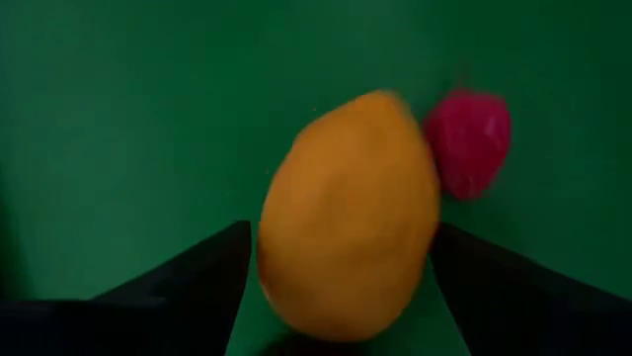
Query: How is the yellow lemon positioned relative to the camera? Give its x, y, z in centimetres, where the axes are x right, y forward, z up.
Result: (0.8, 8.7, -1.0)
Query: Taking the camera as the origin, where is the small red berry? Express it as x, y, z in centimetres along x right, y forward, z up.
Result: (5.0, 10.6, 1.3)
